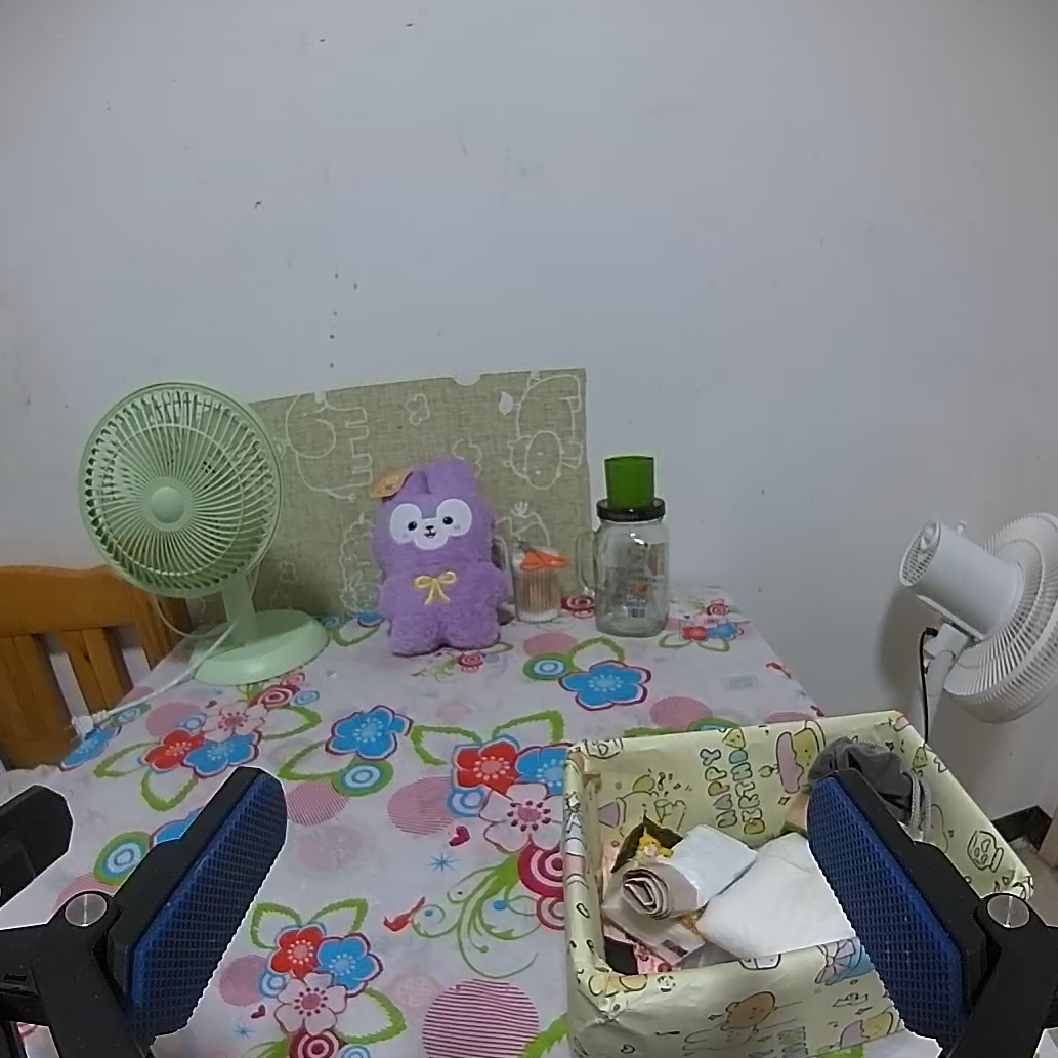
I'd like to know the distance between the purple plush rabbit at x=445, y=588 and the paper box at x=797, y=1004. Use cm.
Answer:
They're about 53.4 centimetres apart.
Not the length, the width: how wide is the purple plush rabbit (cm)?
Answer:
12.3 centimetres or so.
